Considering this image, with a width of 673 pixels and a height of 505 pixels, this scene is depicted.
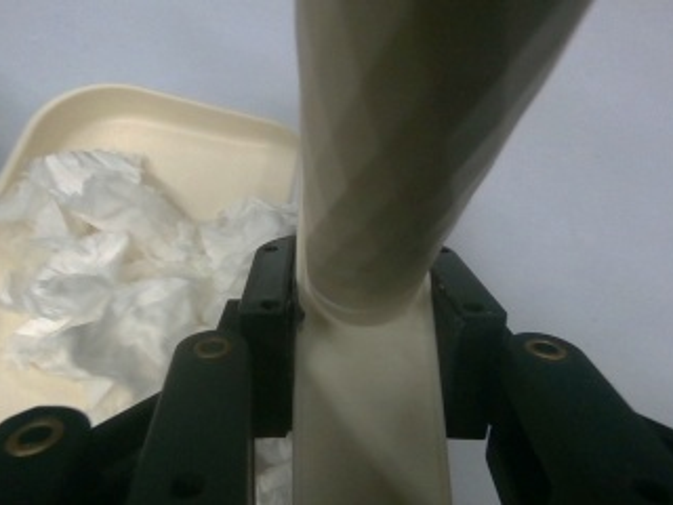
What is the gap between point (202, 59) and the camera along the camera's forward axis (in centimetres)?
22.6

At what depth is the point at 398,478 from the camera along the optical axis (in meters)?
0.072

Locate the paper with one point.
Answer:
(102, 274)

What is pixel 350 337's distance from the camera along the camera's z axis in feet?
0.279

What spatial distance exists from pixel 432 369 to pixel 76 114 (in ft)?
0.631

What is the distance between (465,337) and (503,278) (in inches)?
4.83

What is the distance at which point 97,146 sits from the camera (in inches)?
7.74

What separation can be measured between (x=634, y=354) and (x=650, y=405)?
19 millimetres

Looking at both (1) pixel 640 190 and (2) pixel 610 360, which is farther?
(1) pixel 640 190

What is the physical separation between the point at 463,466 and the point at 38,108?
23.8 centimetres

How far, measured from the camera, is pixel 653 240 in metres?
0.207

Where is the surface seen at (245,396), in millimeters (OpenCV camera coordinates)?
(-13, 20, 62)

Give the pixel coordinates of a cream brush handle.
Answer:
[406,127]

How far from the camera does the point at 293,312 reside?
3.38 inches

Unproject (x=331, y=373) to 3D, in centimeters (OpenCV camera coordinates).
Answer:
(-0.1, 2.2, 8.1)

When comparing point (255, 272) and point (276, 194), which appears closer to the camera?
point (255, 272)

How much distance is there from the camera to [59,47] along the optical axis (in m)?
0.221

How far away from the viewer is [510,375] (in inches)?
2.78

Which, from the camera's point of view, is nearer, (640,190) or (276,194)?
(276,194)
